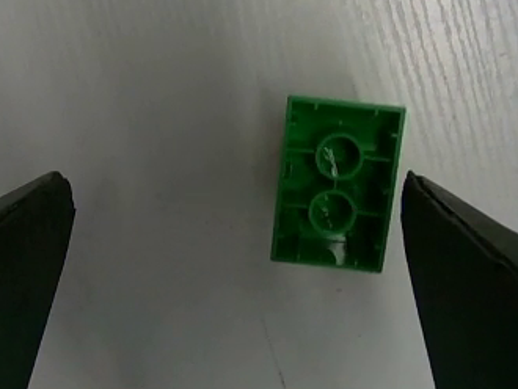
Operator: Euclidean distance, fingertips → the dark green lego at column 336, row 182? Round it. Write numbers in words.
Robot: Three centimetres
